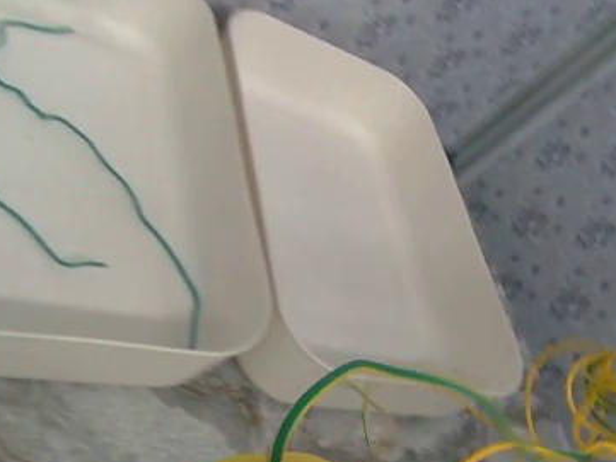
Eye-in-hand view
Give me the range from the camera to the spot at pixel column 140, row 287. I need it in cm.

46.1

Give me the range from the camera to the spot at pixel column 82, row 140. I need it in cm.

50.0

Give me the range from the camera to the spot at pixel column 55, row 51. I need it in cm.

53.5

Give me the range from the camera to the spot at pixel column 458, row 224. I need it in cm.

65.3

